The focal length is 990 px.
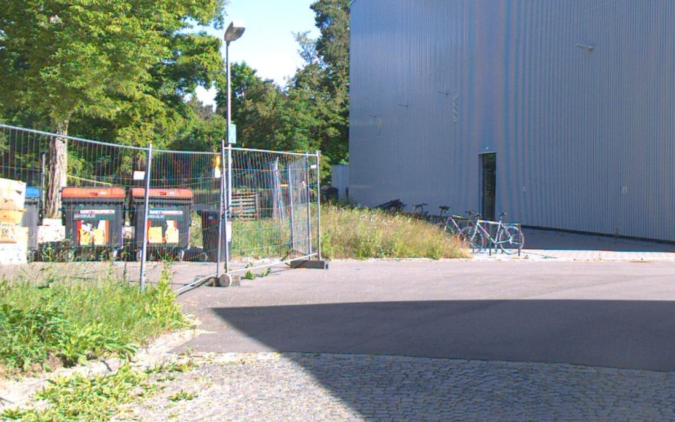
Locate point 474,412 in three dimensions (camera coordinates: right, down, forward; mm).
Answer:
(936, 1307, 6776)

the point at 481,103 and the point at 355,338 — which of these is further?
the point at 481,103

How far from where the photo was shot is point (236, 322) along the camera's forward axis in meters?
11.4

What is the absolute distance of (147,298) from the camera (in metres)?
10.8

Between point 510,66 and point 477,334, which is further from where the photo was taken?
point 510,66

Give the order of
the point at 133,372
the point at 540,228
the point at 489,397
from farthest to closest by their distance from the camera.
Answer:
the point at 540,228 > the point at 133,372 > the point at 489,397

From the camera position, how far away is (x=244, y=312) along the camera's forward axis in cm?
1236

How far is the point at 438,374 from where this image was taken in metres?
8.07

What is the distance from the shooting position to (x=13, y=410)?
22.6 ft

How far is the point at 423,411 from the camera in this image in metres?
6.80

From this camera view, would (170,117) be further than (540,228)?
Yes

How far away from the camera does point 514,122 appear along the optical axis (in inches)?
1567

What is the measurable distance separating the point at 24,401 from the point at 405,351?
3392 mm

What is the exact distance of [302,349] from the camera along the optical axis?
9205 millimetres

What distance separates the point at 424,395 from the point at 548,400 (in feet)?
2.96

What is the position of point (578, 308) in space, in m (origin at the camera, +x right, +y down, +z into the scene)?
(3.06, 1.18, 12.57)

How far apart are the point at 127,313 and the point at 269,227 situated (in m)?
15.1

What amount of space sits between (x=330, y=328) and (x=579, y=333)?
2616 millimetres

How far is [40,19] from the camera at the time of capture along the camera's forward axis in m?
23.6

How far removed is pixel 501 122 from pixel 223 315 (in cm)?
3071

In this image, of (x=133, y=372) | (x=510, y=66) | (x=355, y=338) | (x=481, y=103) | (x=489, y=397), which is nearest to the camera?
(x=489, y=397)

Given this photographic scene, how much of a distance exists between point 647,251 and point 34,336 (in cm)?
1943

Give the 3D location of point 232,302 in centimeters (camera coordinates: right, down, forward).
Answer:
(-139, 115, 1330)
